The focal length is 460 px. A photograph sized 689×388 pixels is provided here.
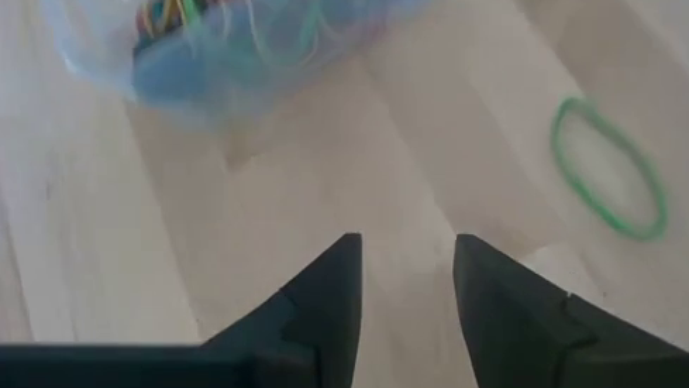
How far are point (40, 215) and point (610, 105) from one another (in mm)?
329

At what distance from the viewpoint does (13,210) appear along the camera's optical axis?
0.941 feet

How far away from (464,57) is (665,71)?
102 mm

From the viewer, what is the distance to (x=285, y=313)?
2.67 inches

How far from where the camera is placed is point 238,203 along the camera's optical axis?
25.6cm

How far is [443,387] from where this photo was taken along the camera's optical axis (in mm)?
209

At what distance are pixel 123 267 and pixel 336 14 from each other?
0.19 m

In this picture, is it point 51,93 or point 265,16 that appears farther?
point 51,93

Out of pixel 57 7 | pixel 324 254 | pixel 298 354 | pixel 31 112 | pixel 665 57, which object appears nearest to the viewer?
pixel 298 354

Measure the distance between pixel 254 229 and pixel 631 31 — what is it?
0.23 m

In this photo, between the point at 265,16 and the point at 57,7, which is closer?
the point at 265,16

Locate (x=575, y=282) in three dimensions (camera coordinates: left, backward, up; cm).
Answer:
(-10.7, -20.8, -4.1)

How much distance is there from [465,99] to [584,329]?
19.7 centimetres

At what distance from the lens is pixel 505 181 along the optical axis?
0.747 feet

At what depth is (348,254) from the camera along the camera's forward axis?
0.10 meters

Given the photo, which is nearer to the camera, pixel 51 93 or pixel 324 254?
pixel 324 254

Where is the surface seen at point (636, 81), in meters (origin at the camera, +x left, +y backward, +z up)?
(-0.150, -0.226, 0.058)

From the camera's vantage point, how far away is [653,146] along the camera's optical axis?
0.22 metres

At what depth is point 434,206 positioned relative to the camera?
23.2cm

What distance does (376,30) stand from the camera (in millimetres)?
267

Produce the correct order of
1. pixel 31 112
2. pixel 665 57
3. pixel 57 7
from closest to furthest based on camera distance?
pixel 665 57
pixel 31 112
pixel 57 7

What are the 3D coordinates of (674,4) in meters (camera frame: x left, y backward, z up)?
(-0.175, -0.232, 0.100)
